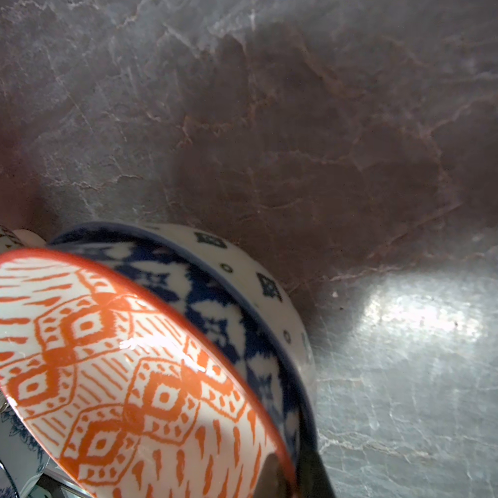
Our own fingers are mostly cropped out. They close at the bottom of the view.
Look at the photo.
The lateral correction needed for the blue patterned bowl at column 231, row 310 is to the left.
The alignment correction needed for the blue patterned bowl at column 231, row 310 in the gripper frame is 1.4 cm to the left and 4.7 cm up.
